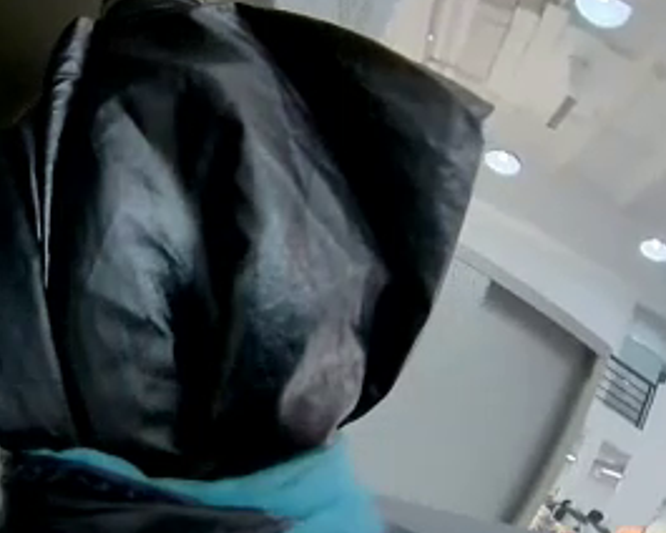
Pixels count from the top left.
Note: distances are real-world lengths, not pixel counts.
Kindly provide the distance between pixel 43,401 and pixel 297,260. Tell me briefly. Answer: About 5.9 cm, straight-line.
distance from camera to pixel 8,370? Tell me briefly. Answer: Its depth is about 5.3 cm.
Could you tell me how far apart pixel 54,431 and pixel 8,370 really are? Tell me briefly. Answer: approx 1.6 cm
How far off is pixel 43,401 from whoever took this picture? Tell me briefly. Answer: About 5.6 cm from the camera.
